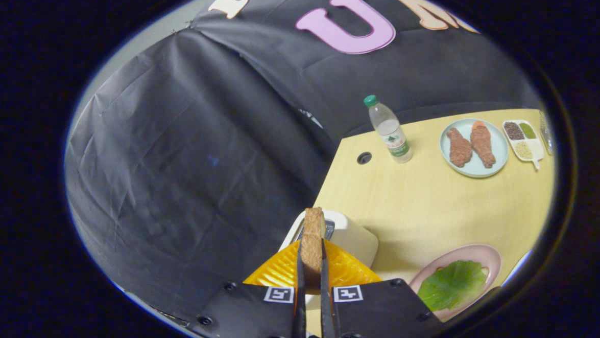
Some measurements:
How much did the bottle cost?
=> Can't tell from the photo.
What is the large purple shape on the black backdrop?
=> It is a letter U.
Range to the bottle at <390, 132>?
=> About 35.0 cm.
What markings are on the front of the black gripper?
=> It has square black-and-white markers, one on each side.
So which is further, the table at <417, 201> or the bread slice at <313, 242>?
=> The table.
